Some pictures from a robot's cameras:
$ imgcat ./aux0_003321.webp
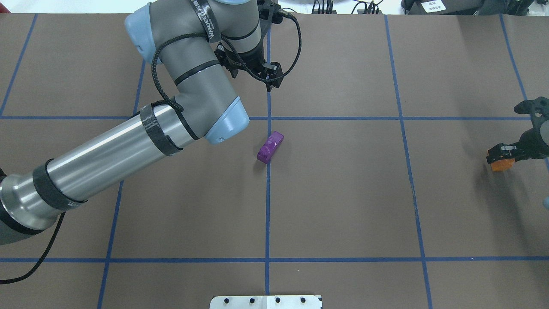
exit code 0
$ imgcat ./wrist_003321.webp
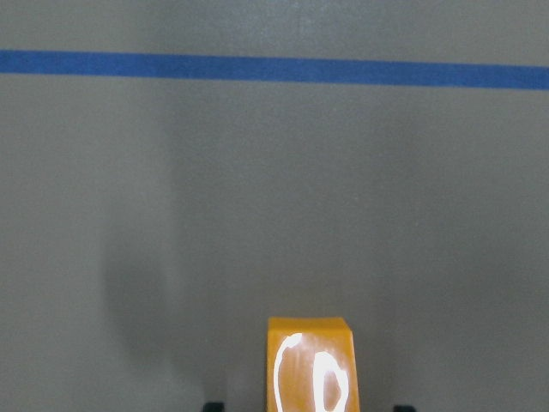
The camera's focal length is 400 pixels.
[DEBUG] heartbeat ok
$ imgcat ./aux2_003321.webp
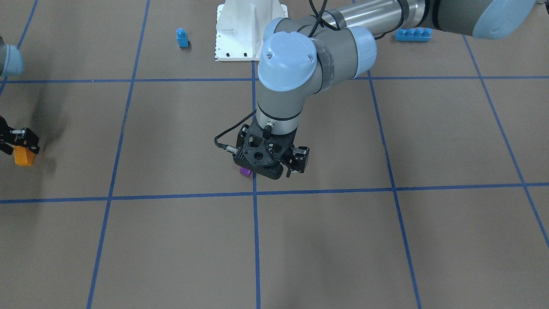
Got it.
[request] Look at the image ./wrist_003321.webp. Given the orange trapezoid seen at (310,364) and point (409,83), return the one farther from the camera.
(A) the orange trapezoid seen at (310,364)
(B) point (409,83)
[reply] (B) point (409,83)
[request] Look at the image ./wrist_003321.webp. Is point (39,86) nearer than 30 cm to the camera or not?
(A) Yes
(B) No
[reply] (A) Yes
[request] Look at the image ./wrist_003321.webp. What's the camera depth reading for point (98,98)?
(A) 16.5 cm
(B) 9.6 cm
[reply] (A) 16.5 cm
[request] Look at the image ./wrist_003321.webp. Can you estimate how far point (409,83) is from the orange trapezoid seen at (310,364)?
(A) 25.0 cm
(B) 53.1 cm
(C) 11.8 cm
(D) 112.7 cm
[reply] (C) 11.8 cm
